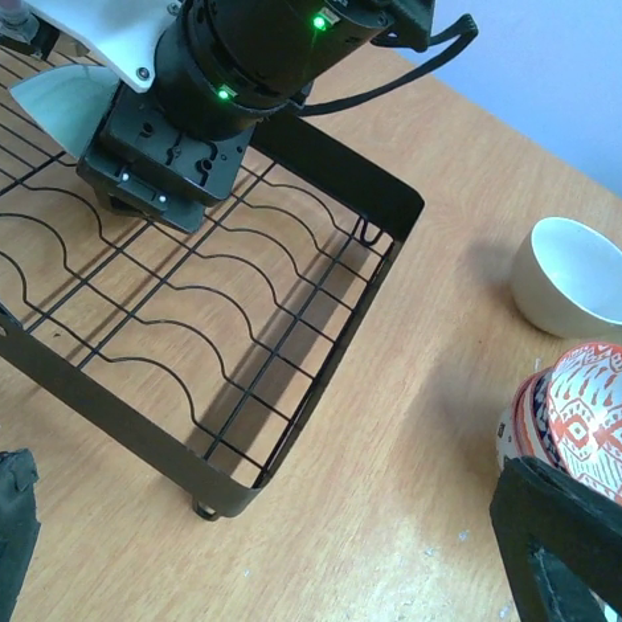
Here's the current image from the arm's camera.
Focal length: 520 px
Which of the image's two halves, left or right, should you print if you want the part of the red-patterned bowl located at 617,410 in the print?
right

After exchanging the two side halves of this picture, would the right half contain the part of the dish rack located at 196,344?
yes

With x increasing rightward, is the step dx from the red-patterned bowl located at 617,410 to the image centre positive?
no

